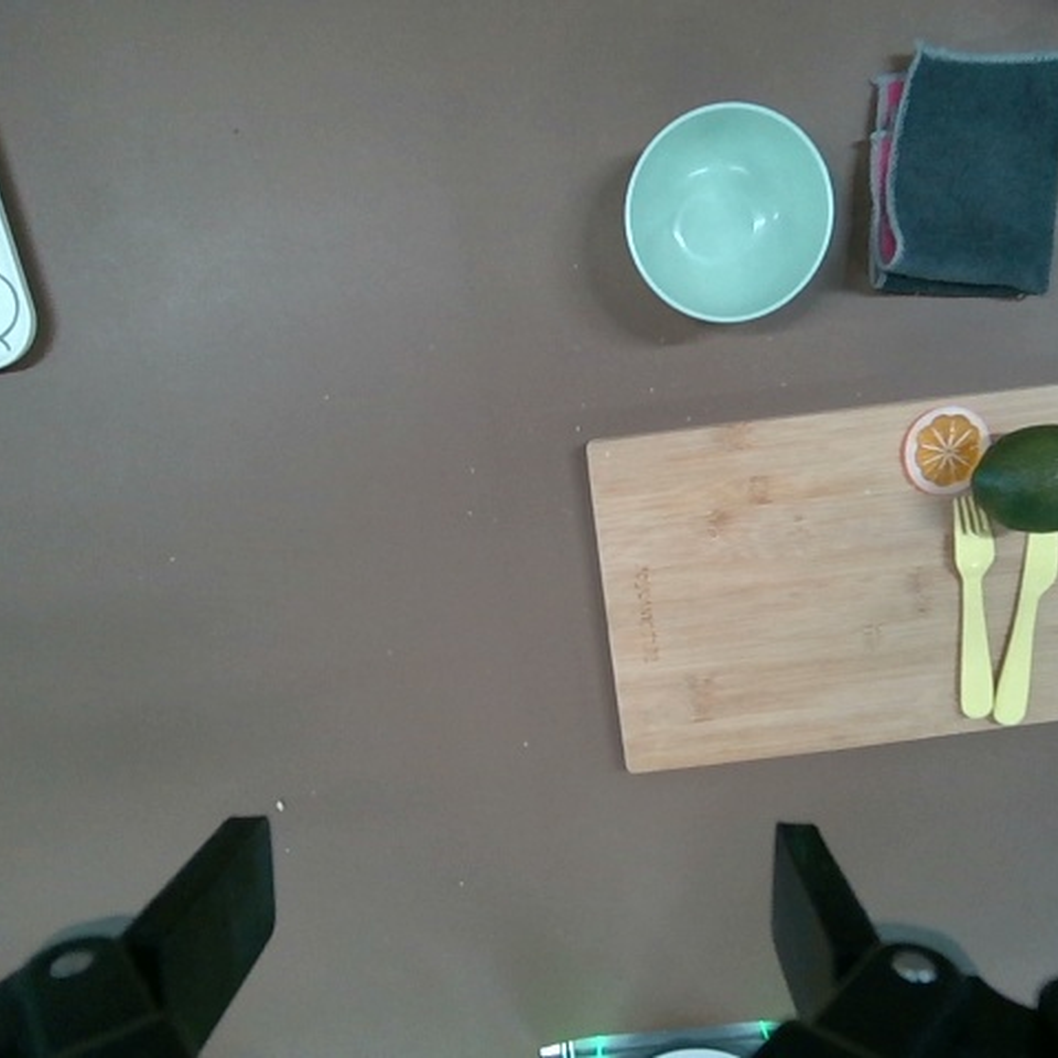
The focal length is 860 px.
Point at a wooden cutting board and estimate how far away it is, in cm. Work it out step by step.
Pixel: (781, 583)
Opposite edges: (836, 412), (875, 741)
Size in the image = √((875 - 836)² + (741 - 412)²) = 331 px
Actual size ≈ 23.6 cm
Distance = focal length · actual size / size in the image = 860 · 23.6 / 331 = 61.3 cm
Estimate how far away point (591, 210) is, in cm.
54.2
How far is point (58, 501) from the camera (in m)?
0.580
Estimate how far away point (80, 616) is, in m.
0.597
